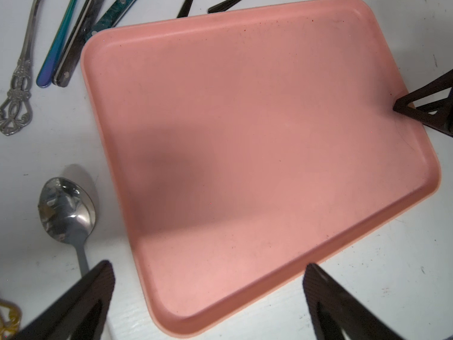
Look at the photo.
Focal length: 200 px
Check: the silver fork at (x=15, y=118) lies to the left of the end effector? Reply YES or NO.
YES.
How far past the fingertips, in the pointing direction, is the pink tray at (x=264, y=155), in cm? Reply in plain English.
The forward offset of the pink tray at (x=264, y=155) from the gripper's fingertips along the gripper's axis is 13.3cm.
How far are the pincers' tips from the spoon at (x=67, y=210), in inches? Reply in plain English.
The straight-line distance between the gripper tips and the spoon at (x=67, y=210) is 5.3in.
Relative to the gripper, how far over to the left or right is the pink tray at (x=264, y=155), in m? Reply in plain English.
With respect to the gripper tips, the lateral displacement of the pink tray at (x=264, y=155) is 0.059m right.
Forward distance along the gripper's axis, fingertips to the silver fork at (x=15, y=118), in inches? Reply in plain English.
Looking down the gripper's axis, the fingertips are behind the silver fork at (x=15, y=118) by 4.2in.
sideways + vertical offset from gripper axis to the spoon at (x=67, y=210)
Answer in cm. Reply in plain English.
Aligning the claw with the spoon at (x=67, y=210) in the tool frame takes 11.5cm left and 2.1cm down.
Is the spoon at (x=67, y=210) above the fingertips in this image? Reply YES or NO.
YES.
